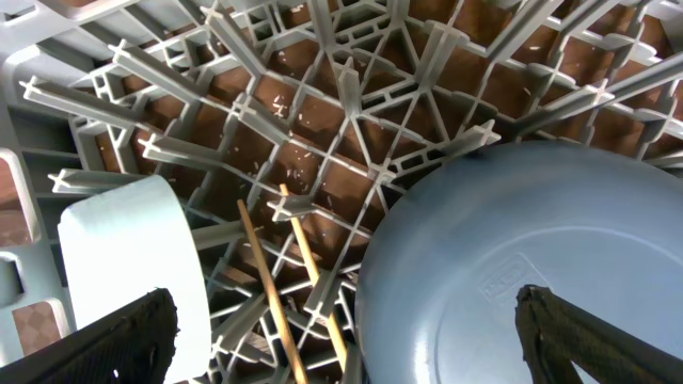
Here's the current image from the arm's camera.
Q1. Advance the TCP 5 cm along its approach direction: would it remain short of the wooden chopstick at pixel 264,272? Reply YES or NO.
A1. YES.

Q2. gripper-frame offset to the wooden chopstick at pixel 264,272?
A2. 5.2 cm to the left / 8.0 cm down / 12.2 cm forward.

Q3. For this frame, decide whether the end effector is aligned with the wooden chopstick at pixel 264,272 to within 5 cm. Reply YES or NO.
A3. NO.

